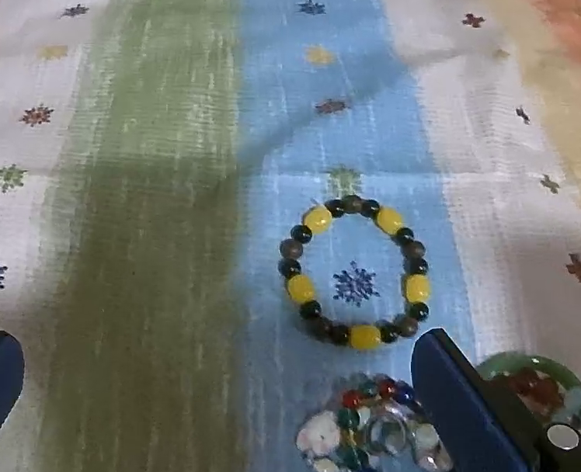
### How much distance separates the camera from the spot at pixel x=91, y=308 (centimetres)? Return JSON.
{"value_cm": 21}

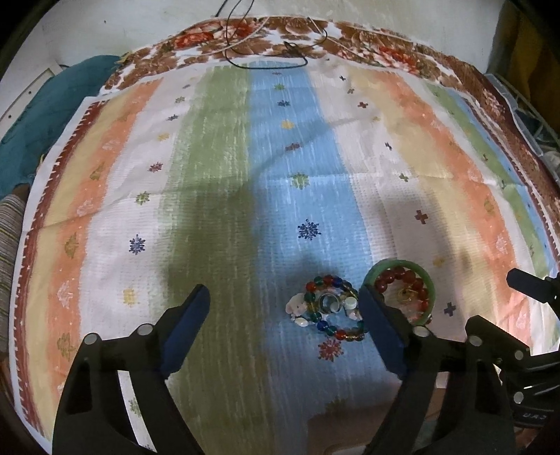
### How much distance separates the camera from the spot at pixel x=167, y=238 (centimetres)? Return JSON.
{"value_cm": 20}

